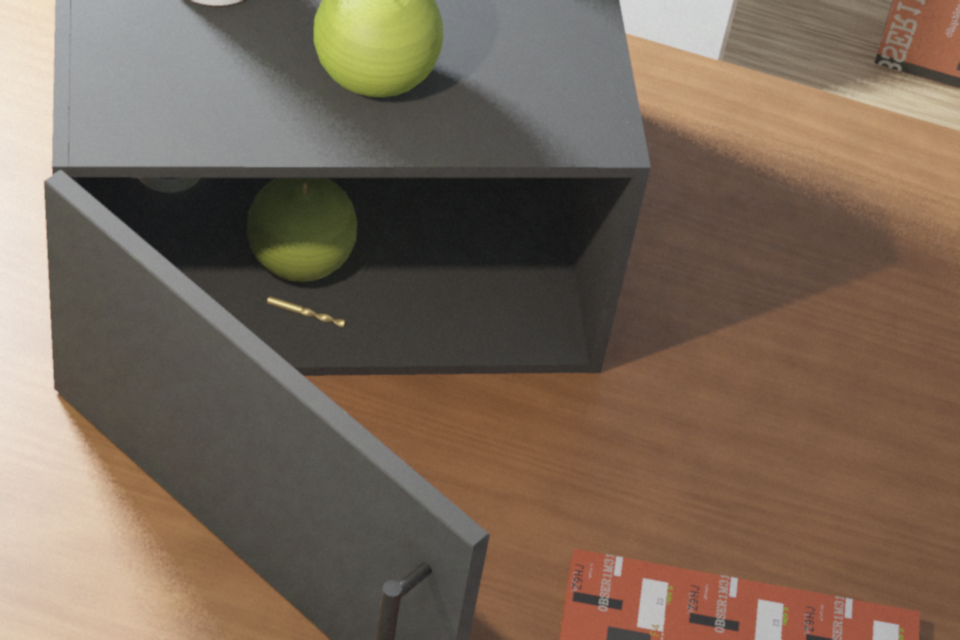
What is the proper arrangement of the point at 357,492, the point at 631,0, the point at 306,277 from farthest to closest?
the point at 631,0, the point at 306,277, the point at 357,492

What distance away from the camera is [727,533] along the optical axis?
163.3 centimetres

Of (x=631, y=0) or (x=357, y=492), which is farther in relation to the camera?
(x=631, y=0)

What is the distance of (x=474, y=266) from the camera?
68.64 inches

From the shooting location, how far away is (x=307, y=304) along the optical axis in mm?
1705

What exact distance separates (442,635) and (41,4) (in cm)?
69.7

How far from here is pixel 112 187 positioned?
175.3 centimetres

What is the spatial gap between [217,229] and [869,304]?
0.480 metres

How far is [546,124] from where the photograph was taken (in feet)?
5.095

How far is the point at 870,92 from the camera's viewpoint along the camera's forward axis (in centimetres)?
278.6

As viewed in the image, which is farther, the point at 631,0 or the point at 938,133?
the point at 631,0

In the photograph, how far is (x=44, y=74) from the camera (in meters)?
1.829

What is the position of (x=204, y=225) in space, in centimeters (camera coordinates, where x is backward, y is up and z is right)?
(-174.0, 6.8, -19.9)

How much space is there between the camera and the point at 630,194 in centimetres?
155.8

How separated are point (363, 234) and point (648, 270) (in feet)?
0.692

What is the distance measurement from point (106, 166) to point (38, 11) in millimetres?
421

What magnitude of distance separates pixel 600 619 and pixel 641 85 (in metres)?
0.501

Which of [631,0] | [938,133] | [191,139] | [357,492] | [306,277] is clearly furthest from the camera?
[631,0]

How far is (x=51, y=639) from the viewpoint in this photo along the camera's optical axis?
1.527 metres

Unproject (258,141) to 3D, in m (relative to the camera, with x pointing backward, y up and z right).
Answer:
(-1.517, 0.112, -0.139)

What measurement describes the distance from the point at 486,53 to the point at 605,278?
175 mm

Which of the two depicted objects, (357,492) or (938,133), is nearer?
(357,492)

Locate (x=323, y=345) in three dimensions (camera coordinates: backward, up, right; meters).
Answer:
(-1.684, -0.018, -0.109)
